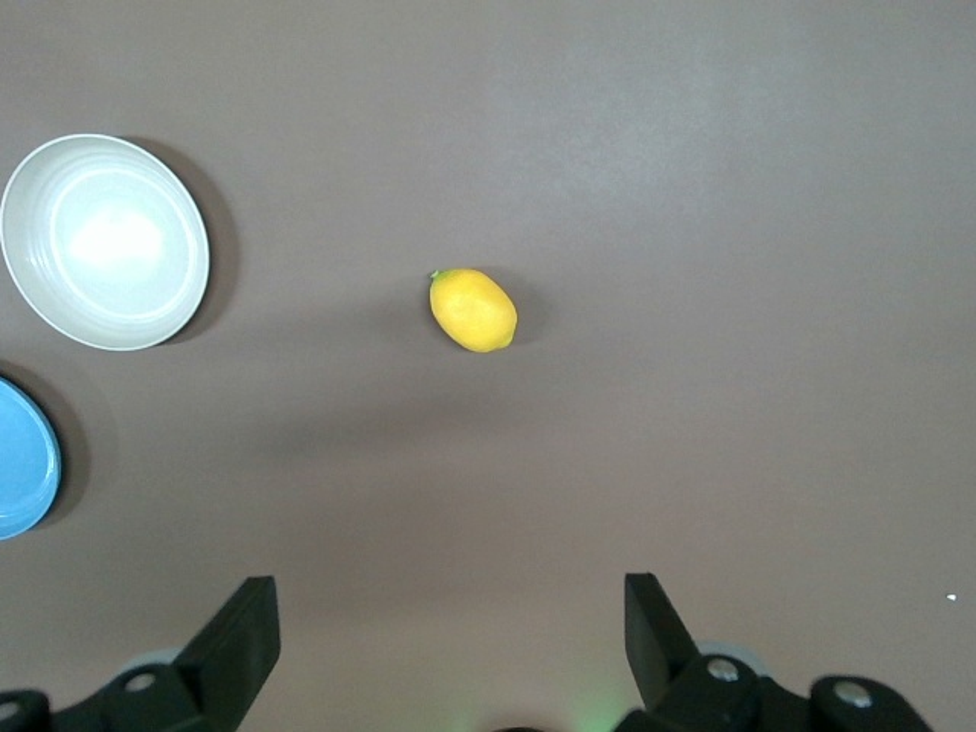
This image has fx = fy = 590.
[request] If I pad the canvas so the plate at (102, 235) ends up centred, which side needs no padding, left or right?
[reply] right
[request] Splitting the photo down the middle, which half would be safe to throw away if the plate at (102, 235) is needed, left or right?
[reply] right
